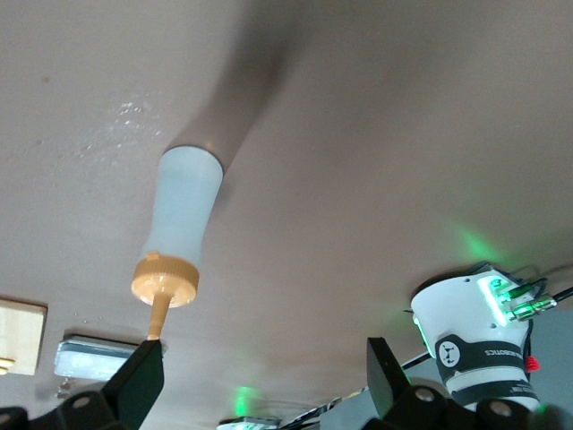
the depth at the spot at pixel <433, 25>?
Approx. 29.2 cm.

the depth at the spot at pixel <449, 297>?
Approx. 55.9 cm.

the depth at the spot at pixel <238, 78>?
Approx. 31.9 cm.

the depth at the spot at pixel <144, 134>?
Approx. 36.0 cm.

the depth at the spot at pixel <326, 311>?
Approx. 66.5 cm.

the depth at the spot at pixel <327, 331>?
Approx. 73.5 cm.

